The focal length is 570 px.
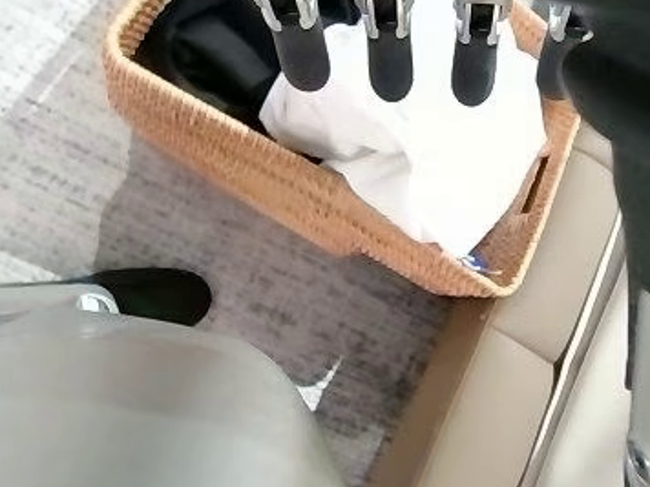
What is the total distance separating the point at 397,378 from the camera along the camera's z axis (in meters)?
0.692

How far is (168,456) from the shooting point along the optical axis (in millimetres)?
176

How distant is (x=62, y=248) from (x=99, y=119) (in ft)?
0.451

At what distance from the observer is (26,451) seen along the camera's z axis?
178mm

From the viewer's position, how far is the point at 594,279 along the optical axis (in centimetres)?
49.9

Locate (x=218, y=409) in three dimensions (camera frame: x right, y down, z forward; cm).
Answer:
(-3.4, 5.5, 20.0)

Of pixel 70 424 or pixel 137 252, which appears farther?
pixel 137 252

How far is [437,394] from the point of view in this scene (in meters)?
0.500

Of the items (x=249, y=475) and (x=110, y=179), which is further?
(x=110, y=179)

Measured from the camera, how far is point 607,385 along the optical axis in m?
0.435

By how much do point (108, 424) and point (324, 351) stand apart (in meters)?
0.492

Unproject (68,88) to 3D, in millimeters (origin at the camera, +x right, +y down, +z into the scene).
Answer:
(-257, -161, 629)

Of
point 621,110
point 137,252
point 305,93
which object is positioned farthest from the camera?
point 137,252

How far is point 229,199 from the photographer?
66.3cm

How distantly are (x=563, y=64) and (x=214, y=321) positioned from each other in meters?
0.605

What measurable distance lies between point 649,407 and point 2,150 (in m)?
0.647

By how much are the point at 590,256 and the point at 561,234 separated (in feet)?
0.112

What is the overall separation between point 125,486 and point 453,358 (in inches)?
15.26

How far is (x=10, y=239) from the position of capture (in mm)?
602

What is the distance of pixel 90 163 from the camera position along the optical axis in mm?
627

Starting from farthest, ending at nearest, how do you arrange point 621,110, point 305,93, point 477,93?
point 305,93, point 477,93, point 621,110

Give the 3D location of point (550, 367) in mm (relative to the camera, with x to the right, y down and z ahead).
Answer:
(198, 110, 478)
